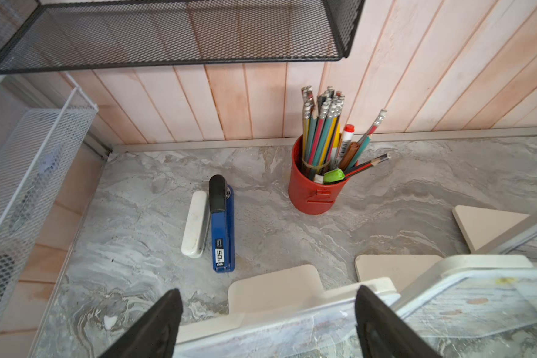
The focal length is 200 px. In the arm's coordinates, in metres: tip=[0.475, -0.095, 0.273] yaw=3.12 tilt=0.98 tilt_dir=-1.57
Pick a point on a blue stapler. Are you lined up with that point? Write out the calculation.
Blue stapler: pixel (223, 227)
Where the gripper would land if it went straight down: (272, 300)
Error right in the image ≈ -0.077 m
Error up in the image ≈ 0.096 m
Image right, in the arm's axes = (cos(yaw), sin(yaw)) = (cos(3.12), sin(3.12)) = (-1.000, 0.022)
Image up, in the arm's axes = (-sin(yaw), cos(yaw)) = (-0.022, -1.000)
Move = error right × image right + error up × image up = -0.077 × (-1.000, 0.022) + 0.096 × (-0.022, -1.000) = (0.075, -0.098) m
New position = tip + move = (0.475, -0.095) + (0.075, -0.098) = (0.550, -0.193) m
Length of the move = √(0.075² + (-0.098)²) = 0.123 m
Lined up (within 0.02 m)? 0.123 ≥ 0.02, so no
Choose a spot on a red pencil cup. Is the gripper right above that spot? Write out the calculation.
Red pencil cup: pixel (315, 193)
Where the gripper would land if it went straight down: (272, 300)
Error right in the image ≈ 0.064 m
Error up in the image ≈ 0.125 m
Image right, in the arm's axes = (cos(yaw), sin(yaw)) = (cos(3.12), sin(3.12)) = (-1.000, 0.022)
Image up, in the arm's axes = (-sin(yaw), cos(yaw)) = (-0.022, -1.000)
Move = error right × image right + error up × image up = 0.064 × (-1.000, 0.022) + 0.125 × (-0.022, -1.000) = (-0.067, -0.124) m
New position = tip + move = (0.475, -0.095) + (-0.067, -0.124) = (0.408, -0.219) m
Length of the move = √((-0.067)² + (-0.124)²) = 0.141 m
Lined up (within 0.02 m)? 0.141 ≥ 0.02, so no
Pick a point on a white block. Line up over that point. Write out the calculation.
White block: pixel (195, 228)
Where the gripper would land if it went straight down: (272, 300)
Error right in the image ≈ -0.122 m
Error up in the image ≈ 0.096 m
Image right, in the arm's axes = (cos(yaw), sin(yaw)) = (cos(3.12), sin(3.12)) = (-1.000, 0.022)
Image up, in the arm's axes = (-sin(yaw), cos(yaw)) = (-0.022, -1.000)
Move = error right × image right + error up × image up = -0.122 × (-1.000, 0.022) + 0.096 × (-0.022, -1.000) = (0.120, -0.099) m
New position = tip + move = (0.475, -0.095) + (0.120, -0.099) = (0.595, -0.194) m
Length of the move = √(0.120² + (-0.099)²) = 0.156 m
Already lined up (within 0.02 m)? 0.156 ≥ 0.02, so no
